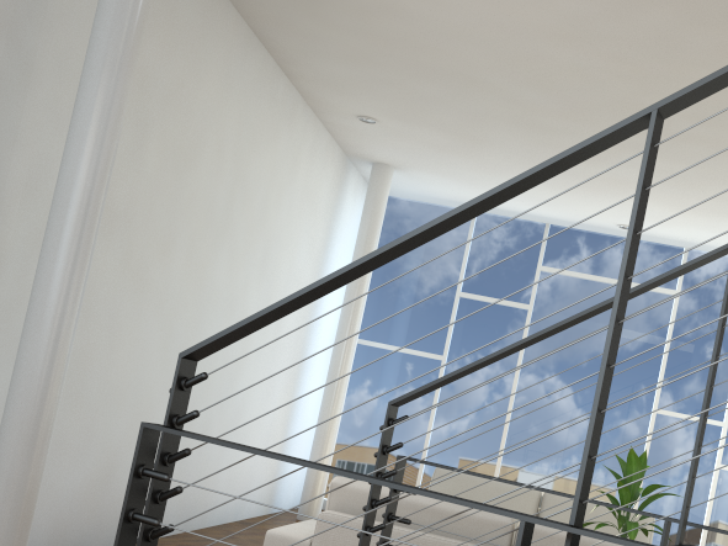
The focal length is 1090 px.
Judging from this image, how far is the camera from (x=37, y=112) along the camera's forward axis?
3444mm

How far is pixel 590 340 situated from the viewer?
790cm

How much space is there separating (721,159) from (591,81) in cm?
111

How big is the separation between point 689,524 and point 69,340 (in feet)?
5.89

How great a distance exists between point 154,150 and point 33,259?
0.92 m

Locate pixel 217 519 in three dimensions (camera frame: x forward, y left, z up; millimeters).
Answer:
(5958, 809, -1359)

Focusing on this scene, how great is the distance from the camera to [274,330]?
6375 mm

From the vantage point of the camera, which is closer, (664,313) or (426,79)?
(426,79)

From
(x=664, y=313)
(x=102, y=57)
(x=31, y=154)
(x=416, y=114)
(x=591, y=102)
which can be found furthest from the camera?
(x=664, y=313)

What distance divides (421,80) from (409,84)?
112 millimetres

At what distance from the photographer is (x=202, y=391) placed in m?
5.36

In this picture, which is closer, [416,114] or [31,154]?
[31,154]

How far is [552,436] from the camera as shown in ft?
25.7

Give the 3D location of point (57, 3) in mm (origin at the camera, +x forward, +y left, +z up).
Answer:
(3454, 946, 829)

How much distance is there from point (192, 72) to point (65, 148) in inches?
56.6

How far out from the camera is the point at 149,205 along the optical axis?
14.4ft

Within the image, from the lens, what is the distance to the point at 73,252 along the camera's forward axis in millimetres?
3159

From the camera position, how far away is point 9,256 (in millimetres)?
3419

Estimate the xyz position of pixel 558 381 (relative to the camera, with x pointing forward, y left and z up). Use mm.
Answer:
(7890, -1416, -789)

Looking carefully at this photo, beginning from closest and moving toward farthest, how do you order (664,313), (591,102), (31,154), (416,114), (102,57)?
(102,57) → (31,154) → (591,102) → (416,114) → (664,313)

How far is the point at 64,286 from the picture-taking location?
315 cm

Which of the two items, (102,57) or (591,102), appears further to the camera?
(591,102)

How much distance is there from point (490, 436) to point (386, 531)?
5286mm
